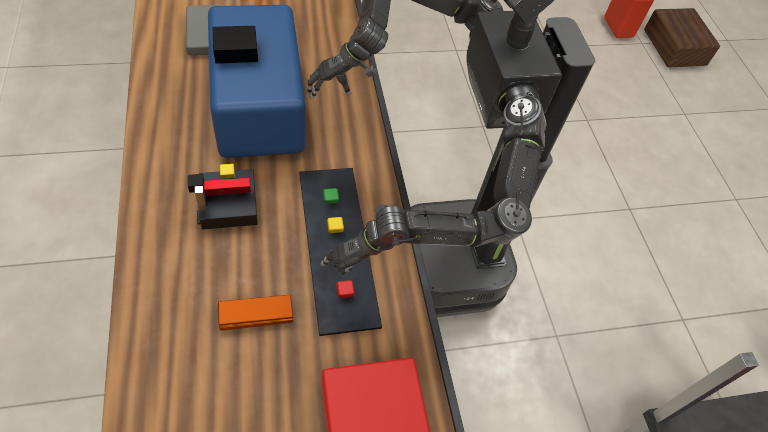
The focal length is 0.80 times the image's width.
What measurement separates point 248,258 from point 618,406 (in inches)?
65.48

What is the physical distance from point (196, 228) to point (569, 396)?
1628mm

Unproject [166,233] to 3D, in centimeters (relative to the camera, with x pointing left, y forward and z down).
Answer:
(58.7, 166.0, 4.7)

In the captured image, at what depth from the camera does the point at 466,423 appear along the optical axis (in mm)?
2355

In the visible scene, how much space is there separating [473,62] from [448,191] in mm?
1254

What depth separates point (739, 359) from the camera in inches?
66.51

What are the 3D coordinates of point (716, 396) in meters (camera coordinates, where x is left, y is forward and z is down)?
(-1.364, 2.524, 0.740)

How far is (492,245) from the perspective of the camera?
7.708 feet

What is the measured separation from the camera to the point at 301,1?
2279mm

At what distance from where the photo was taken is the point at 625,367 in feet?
8.38

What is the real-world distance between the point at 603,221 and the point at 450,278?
999mm

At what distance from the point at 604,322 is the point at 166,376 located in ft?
6.27

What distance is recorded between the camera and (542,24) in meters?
3.81

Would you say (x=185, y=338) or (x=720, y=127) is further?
(x=720, y=127)

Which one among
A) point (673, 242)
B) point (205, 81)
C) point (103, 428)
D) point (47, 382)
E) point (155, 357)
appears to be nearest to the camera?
point (103, 428)

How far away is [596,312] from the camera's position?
269.0cm

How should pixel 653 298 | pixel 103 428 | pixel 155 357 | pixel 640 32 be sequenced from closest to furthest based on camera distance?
pixel 103 428 < pixel 155 357 < pixel 653 298 < pixel 640 32

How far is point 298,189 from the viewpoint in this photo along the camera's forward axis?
5.867 feet

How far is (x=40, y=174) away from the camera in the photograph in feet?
9.20

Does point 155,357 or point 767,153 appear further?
point 767,153

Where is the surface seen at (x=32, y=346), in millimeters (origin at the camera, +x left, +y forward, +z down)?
(1344, 2353, 499)

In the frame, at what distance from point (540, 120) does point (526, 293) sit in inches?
52.21

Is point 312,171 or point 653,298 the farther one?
point 653,298
